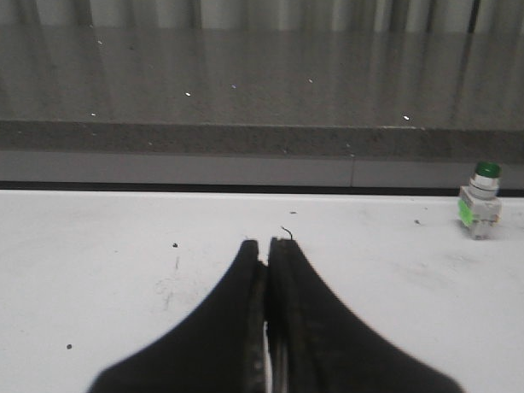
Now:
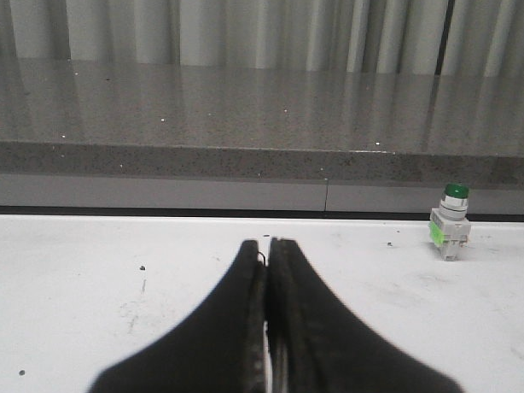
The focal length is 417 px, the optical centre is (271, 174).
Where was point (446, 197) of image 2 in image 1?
[476, 176]
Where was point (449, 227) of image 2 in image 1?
[478, 207]
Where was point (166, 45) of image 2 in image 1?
[188, 8]
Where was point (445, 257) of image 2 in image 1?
[474, 236]
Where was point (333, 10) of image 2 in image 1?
out of view
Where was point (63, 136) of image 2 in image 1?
[93, 114]
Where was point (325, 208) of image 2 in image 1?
[352, 183]
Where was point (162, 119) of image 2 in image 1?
[187, 93]
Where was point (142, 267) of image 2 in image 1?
[175, 244]
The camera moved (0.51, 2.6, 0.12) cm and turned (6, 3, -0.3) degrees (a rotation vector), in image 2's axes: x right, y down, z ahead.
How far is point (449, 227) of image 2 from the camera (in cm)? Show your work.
In image 1: (478, 207)
Lens distortion: small
Without the rotation = (478, 207) rotated by (-6, -3, 0.3) degrees = (454, 251)
Shift in y = 251 − 227 = 24 px
Pixels from centre = 251 − 174 = 77 px
Depth = (focal length × move down − pixels from centre × move ahead) ÷ shift = (417 × 2.6 − 77 × 0.12) ÷ 24 = (1084.2 − 9.24) ÷ 24 = 1074.96 ÷ 24 = 44.8 cm
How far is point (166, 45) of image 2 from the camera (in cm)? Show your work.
In image 1: (188, 8)
Lens distortion: small
Without the rotation = (188, 8) rotated by (-6, -3, 0.3) degrees = (169, 55)
Shift in y = 55 − 45 = 10 px
Pixels from centre = 55 − 174 = -119 px
Depth = (focal length × move down − pixels from centre × move ahead) ÷ shift = (417 × 2.6 − (-119) × 0.12) ÷ 10 = (1084.2 − (-14.28)) ÷ 10 = 1098.48 ÷ 10 = 109.8 cm
